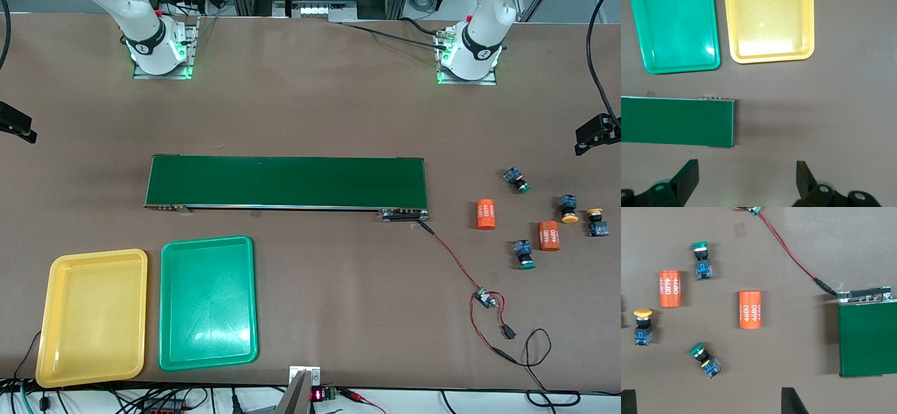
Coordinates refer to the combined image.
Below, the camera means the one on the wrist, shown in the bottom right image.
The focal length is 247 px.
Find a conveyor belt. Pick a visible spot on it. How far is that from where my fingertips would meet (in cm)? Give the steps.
Where the fingertips would meet: pixel (710, 394), depth ≈ 16.4 cm
Conveyor belt: pixel (883, 338), depth ≈ 49.0 cm
Ahead = object depth - fingertip depth = 49.0 - 16.4 = 32.6 cm
Right of the fingertips ≈ 32.6 cm
Down from the fingertips ≈ 1.3 cm
Total distance = √(ahead² + right² + down²) = √(32.6² + 32.6² + 1.3²) = 46.1 cm
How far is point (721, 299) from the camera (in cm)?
57.0
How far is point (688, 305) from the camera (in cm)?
57.6
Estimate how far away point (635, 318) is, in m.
0.58
